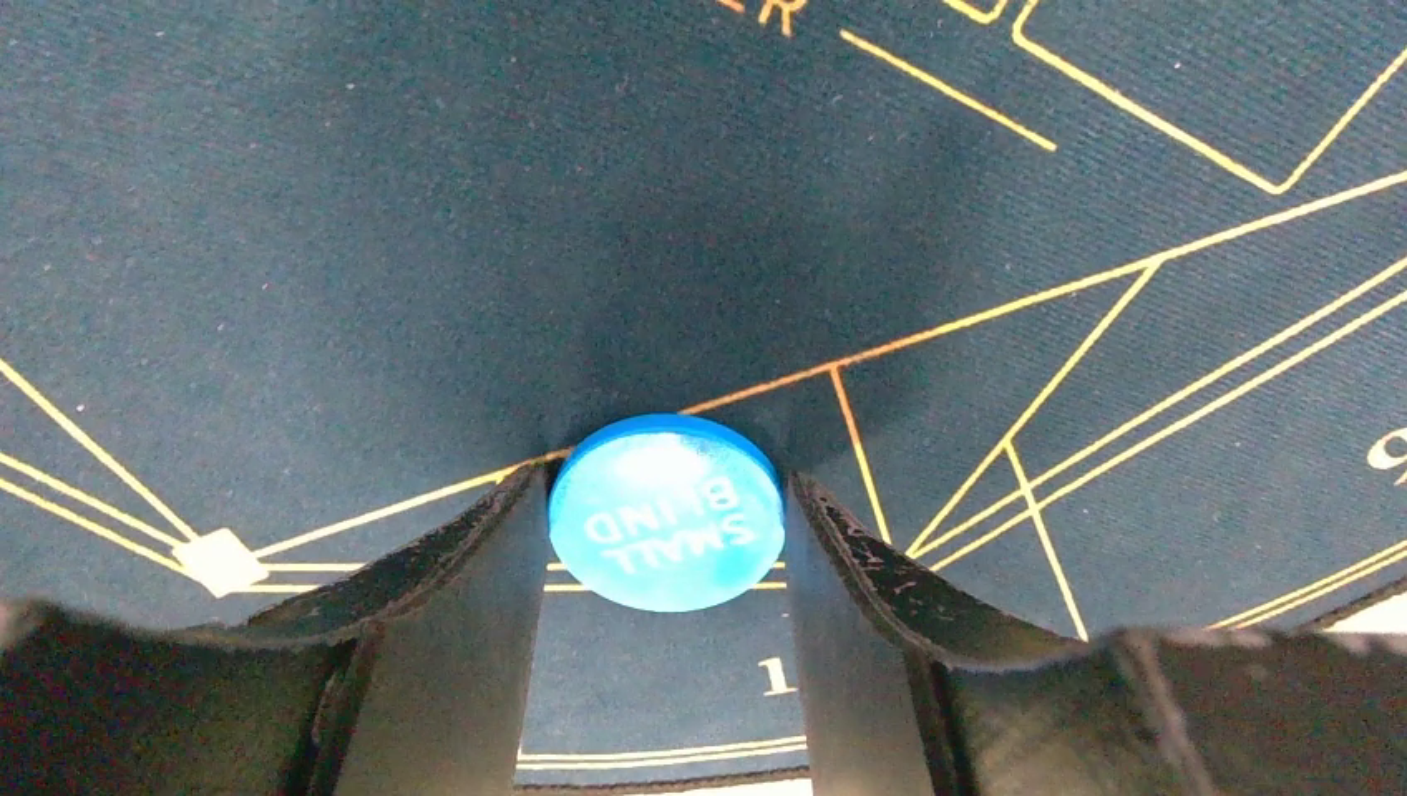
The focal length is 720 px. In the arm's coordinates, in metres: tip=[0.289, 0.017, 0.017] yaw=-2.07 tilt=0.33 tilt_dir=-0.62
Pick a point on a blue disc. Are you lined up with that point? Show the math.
Blue disc: at (666, 490)
Where the gripper would land: (672, 486)
Offset right in the picture ≈ -0.001 m
Offset up in the picture ≈ 0.003 m
Picture right, in the arm's axes = (cos(yaw), sin(yaw)) = (cos(-2.07), sin(-2.07)) = (-0.479, -0.878)
Picture up, in the arm's axes = (-sin(yaw), cos(yaw)) = (0.878, -0.479)
Move = offset right × picture right + offset up × picture up = -0.001 × (-0.479, -0.878) + 0.003 × (0.878, -0.479) = (0.003, -0.001) m
New position = tip + move = (0.289, 0.017) + (0.003, -0.001) = (0.292, 0.016) m
Distance to move = √(0.003² + (-0.001)²) = 0.003 m
Lined up (within 0.02 m)? 0.003 < 0.02, so yes
